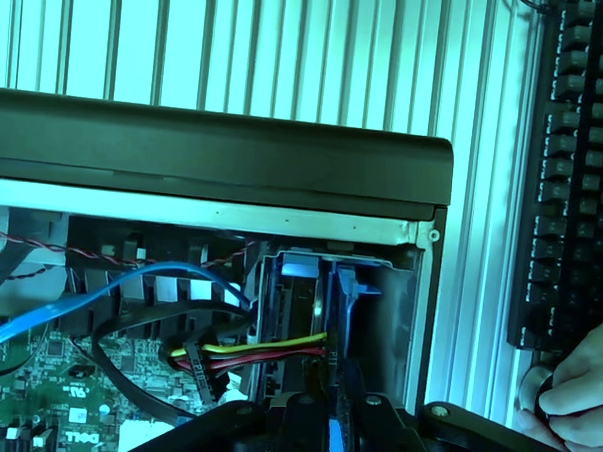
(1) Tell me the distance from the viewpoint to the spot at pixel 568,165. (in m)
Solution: It's 0.293 m away.
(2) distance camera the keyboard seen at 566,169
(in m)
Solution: The keyboard seen at 566,169 sits about 0.293 m away.
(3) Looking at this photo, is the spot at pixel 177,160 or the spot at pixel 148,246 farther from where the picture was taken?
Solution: That's the spot at pixel 148,246.
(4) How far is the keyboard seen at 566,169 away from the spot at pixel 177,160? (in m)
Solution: About 0.300 m, straight-line.
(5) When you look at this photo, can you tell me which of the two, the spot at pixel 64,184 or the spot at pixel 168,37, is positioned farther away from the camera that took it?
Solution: The spot at pixel 168,37 is further away.
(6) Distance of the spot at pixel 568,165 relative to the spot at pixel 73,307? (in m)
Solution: That's roughly 0.355 m.
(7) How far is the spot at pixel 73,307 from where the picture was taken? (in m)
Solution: Roughly 0.177 m.
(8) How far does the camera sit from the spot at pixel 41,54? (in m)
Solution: The depth is 0.310 m.
